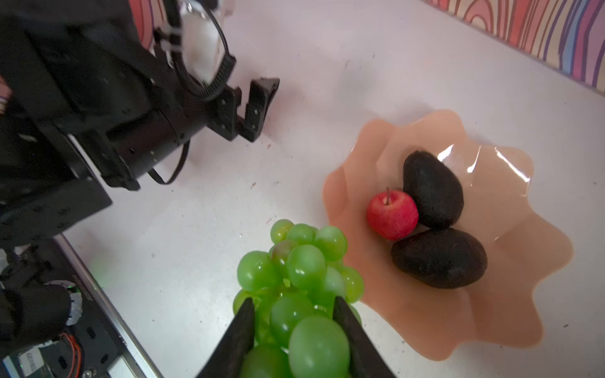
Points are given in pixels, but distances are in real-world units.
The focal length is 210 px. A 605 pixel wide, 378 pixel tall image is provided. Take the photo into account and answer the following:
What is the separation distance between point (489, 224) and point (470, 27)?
0.357 meters

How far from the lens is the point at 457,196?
0.238 m

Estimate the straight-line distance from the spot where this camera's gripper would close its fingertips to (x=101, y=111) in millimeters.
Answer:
167

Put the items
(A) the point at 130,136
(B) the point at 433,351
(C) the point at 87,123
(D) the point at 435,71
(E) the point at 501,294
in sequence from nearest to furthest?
(C) the point at 87,123, (A) the point at 130,136, (B) the point at 433,351, (E) the point at 501,294, (D) the point at 435,71

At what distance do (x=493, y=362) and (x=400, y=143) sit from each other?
0.257 metres

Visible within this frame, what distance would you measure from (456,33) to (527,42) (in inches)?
4.68

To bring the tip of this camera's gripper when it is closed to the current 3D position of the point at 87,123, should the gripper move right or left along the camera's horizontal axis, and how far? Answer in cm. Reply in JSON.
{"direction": "left", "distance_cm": 13.6}

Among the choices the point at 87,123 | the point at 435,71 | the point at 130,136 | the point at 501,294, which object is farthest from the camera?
the point at 435,71

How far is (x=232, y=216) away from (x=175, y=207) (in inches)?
3.37

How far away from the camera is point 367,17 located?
1.324 ft

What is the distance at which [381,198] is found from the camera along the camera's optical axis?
0.835 ft

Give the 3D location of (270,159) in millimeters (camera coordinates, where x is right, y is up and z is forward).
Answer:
(-38, 38, 320)

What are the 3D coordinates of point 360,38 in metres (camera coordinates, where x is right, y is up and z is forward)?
(0.120, 0.254, 0.387)

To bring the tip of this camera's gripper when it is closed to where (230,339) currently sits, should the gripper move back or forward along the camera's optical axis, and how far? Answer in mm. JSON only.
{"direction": "back", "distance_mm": 25}

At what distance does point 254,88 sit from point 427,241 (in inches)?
9.62

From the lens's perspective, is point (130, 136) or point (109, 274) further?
point (109, 274)

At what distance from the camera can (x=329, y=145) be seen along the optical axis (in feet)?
1.064

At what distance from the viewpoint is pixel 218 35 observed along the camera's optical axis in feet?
0.611

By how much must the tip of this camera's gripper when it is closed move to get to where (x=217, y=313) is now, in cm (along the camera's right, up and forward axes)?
(-9.7, -9.9, 17.2)

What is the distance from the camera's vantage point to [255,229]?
11.51 inches

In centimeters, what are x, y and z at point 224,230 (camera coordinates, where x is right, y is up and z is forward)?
(-9.9, -5.7, 29.4)

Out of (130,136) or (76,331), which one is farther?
(76,331)

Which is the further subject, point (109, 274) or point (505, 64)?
point (505, 64)

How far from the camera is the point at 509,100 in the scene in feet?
1.108

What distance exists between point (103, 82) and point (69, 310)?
11.41 inches

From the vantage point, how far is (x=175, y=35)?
0.175m

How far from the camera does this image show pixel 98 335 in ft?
0.859
